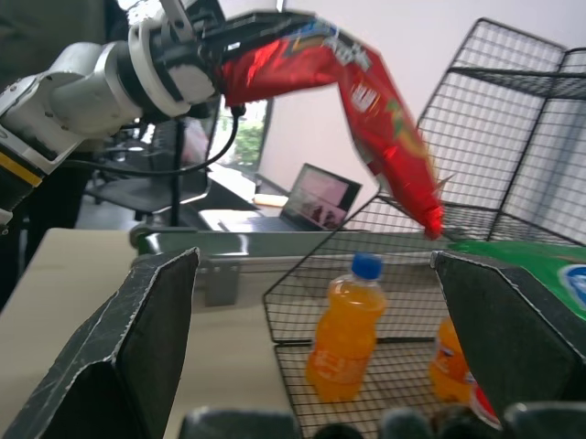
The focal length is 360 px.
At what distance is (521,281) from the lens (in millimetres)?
73

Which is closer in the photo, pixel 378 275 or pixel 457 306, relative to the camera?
pixel 457 306

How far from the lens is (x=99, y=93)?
0.26 meters

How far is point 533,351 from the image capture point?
66 millimetres

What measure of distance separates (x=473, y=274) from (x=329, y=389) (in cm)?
31.5

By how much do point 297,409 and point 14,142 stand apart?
1.105 feet

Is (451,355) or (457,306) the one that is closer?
(457,306)

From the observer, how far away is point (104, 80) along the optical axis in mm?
257

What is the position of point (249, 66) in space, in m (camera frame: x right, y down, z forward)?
(-0.027, -0.108, 0.252)

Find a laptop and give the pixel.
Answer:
(321, 197)

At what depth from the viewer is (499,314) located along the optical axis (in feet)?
0.24

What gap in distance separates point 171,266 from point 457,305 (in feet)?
0.23

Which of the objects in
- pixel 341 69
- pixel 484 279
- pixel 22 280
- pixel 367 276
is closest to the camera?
pixel 484 279

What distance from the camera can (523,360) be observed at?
0.07 m

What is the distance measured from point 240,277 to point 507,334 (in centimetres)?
42.3

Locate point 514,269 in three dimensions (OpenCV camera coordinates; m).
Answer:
(0.048, 0.011, 0.076)

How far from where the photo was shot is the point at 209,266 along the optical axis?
0.45 metres

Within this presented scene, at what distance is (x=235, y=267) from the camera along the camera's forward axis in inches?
18.42
